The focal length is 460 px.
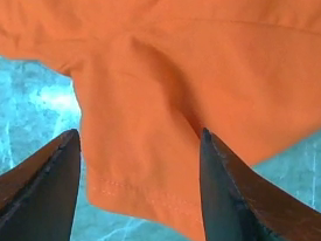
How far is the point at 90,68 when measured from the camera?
28.2 cm

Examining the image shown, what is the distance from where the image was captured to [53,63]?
0.971ft

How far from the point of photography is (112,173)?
0.276m

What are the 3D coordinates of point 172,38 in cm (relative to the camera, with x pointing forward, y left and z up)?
(26.1, -0.7, 4.7)

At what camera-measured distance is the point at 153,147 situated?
26.4 cm

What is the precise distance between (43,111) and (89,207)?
2.81 inches

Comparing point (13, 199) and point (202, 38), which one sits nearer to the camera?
point (13, 199)

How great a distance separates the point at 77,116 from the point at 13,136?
0.057 metres

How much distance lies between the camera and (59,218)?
0.123 m

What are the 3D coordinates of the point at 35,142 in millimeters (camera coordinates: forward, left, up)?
(319, 87, -15)

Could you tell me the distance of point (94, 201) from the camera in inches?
11.10

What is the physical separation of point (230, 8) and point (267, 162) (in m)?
0.087

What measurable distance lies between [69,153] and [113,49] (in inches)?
5.98

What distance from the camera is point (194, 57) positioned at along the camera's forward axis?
25.8cm

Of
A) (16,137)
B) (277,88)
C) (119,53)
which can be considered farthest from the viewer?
(16,137)

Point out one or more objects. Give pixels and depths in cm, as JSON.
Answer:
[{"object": "sleeve", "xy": [145, 158], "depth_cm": 26.8}]

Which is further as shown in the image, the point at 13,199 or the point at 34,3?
the point at 34,3

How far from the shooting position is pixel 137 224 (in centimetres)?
30.2
